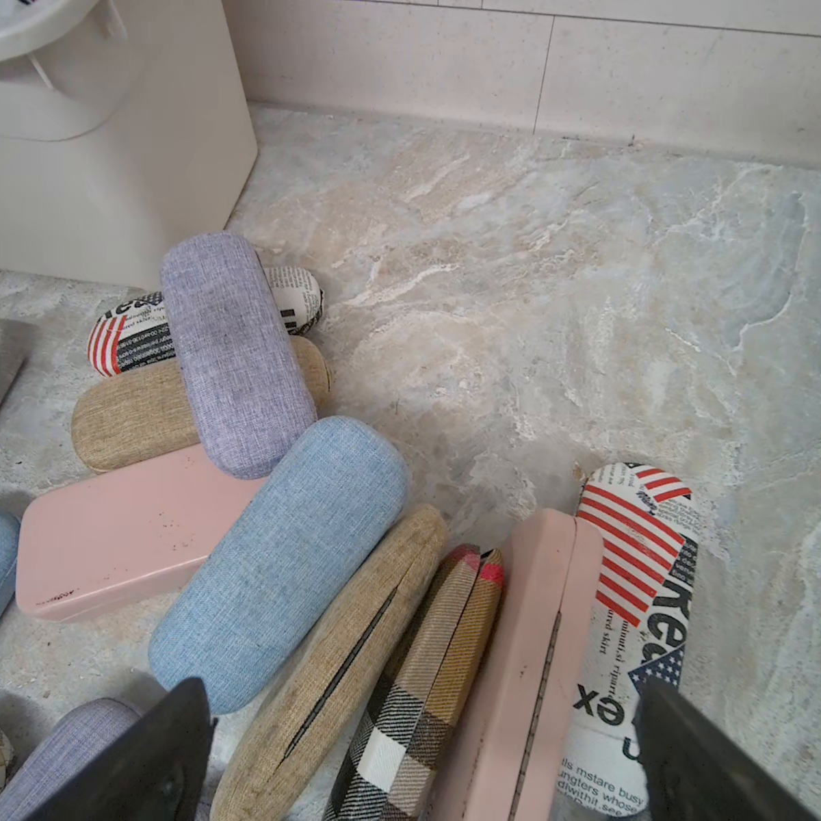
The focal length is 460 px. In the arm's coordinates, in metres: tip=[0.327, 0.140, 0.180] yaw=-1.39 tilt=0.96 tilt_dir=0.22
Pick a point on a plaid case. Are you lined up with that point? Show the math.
Plaid case: at (406, 725)
Going straight down, the gripper lands at: (433, 703)
Error right in the image ≈ -0.010 m
Error up in the image ≈ -0.007 m
Image right, in the arm's axes = (cos(yaw), sin(yaw)) = (cos(-1.39), sin(-1.39)) = (0.180, -0.984)
Image up, in the arm's axes = (-sin(yaw), cos(yaw)) = (0.984, 0.180)
Move = error right × image right + error up × image up = -0.010 × (0.180, -0.984) + (-0.007) × (0.984, 0.180) = (-0.009, 0.009) m
Target = tip + move = (0.327, 0.140) + (-0.009, 0.009) = (0.318, 0.149) m
Length of the move = √((-0.009)² + 0.009²) = 0.013 m
Lined up (within 0.02 m)? 0.013 < 0.02, so yes
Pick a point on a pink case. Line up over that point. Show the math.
Pink case: at (119, 534)
Going straight down, the gripper lands at: (433, 703)
Error right in the image ≈ -0.177 m
Error up in the image ≈ 0.077 m
Image right, in the arm's axes = (cos(yaw), sin(yaw)) = (cos(-1.39), sin(-1.39)) = (0.180, -0.984)
Image up, in the arm's axes = (-sin(yaw), cos(yaw)) = (0.984, 0.180)
Move = error right × image right + error up × image up = -0.177 × (0.180, -0.984) + 0.077 × (0.984, 0.180) = (0.044, 0.188) m
Target = tip + move = (0.327, 0.140) + (0.044, 0.188) = (0.371, 0.328) m
Length of the move = √(0.044² + 0.188²) = 0.193 m
Lined up to begin with (within 0.02 m)? 0.193 ≥ 0.02, so no
